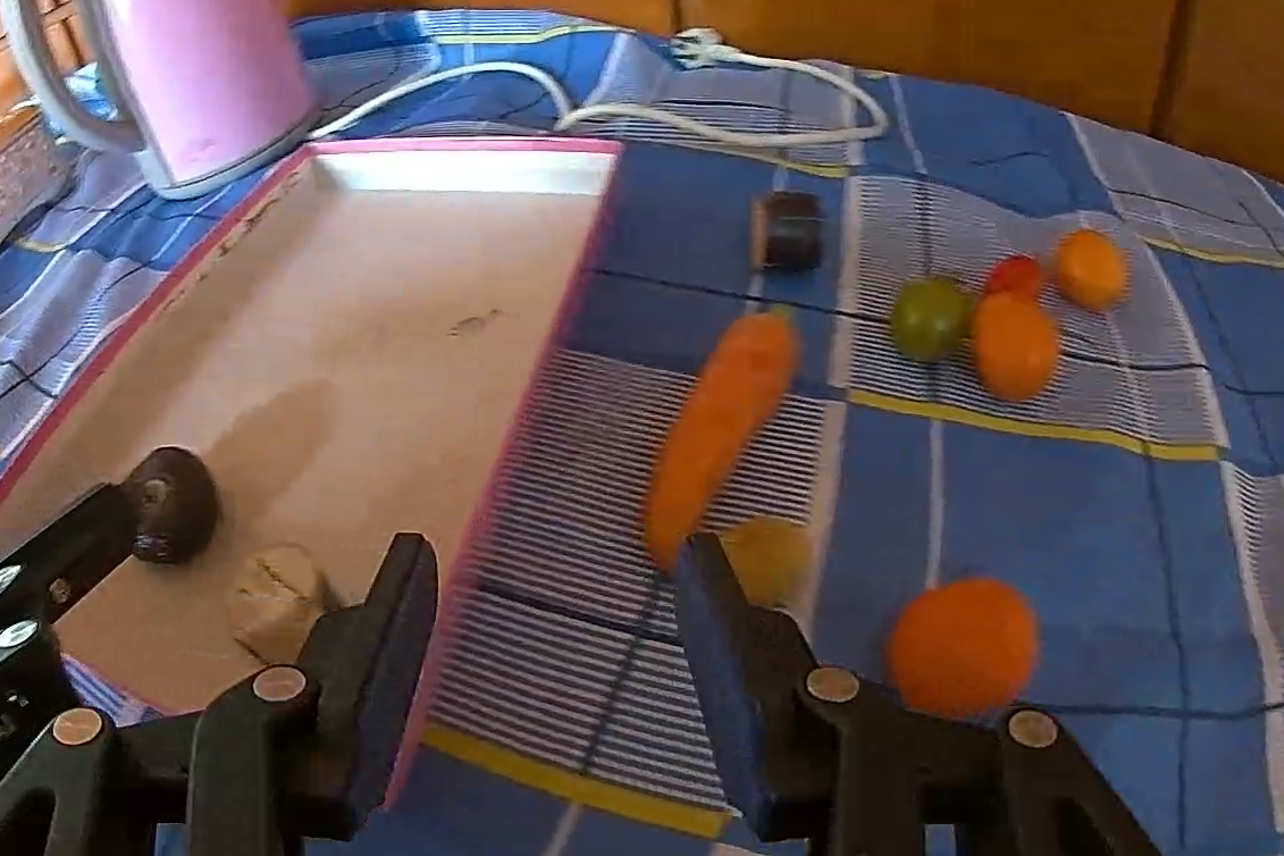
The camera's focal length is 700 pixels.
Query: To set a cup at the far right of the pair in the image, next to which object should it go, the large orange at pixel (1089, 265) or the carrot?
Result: The large orange.
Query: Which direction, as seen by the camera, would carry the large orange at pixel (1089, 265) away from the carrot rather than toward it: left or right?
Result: Right.
